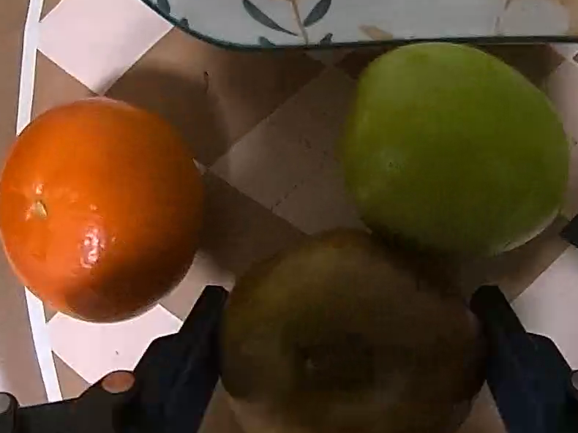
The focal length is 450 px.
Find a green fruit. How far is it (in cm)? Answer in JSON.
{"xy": [453, 151], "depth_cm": 9.0}
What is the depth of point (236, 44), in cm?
11.0
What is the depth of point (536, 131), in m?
0.093
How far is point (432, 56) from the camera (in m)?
0.096
